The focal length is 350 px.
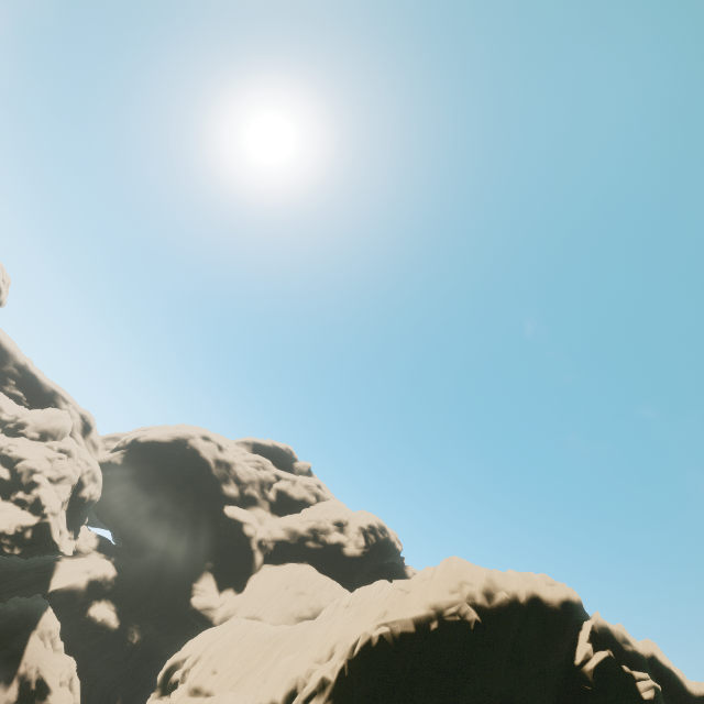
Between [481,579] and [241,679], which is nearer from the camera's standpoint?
[481,579]

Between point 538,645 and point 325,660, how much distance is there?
41.1ft

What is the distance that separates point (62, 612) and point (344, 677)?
251ft

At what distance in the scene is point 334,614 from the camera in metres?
39.4

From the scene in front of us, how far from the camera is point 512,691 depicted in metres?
19.6

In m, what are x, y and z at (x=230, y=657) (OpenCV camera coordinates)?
(-11.45, 28.75, 33.16)

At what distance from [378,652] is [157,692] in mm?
33079

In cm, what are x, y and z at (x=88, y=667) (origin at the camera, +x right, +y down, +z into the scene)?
(-4706, 5629, 6288)

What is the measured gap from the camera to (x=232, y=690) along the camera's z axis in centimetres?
2934

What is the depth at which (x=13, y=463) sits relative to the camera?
56.5 meters

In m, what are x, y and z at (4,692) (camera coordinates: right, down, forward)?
(-40.02, 39.26, 40.59)

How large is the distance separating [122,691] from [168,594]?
18004mm

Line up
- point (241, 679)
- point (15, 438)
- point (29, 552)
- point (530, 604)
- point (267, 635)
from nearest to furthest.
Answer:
point (530, 604), point (241, 679), point (267, 635), point (29, 552), point (15, 438)

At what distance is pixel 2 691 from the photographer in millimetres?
40500

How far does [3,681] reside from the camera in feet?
135

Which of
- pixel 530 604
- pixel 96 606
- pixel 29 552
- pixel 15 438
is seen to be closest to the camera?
pixel 530 604

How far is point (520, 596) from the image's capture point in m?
21.1

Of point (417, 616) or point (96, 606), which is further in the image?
point (96, 606)

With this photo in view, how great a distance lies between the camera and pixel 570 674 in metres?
18.1

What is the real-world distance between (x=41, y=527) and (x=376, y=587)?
49.2m

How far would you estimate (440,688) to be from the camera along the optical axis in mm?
18516

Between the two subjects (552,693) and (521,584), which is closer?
(552,693)

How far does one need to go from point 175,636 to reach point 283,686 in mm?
71940
